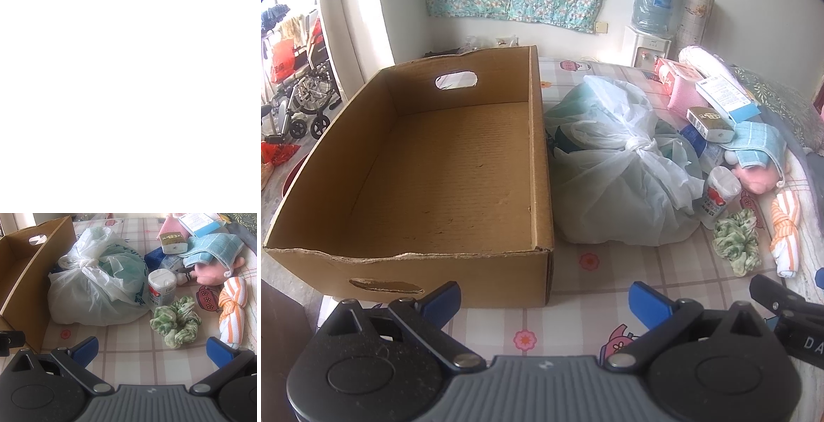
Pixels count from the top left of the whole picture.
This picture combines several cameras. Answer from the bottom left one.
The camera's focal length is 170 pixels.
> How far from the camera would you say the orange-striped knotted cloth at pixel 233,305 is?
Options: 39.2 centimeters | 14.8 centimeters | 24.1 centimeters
24.1 centimeters
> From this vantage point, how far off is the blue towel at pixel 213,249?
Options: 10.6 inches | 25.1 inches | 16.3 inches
10.6 inches
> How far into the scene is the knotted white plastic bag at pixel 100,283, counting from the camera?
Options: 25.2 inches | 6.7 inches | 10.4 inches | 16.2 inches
10.4 inches
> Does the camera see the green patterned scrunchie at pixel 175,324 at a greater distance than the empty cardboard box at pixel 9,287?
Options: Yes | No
No
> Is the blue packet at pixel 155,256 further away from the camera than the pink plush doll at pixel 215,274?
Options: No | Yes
Yes
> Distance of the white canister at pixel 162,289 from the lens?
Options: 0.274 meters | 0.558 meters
0.274 meters
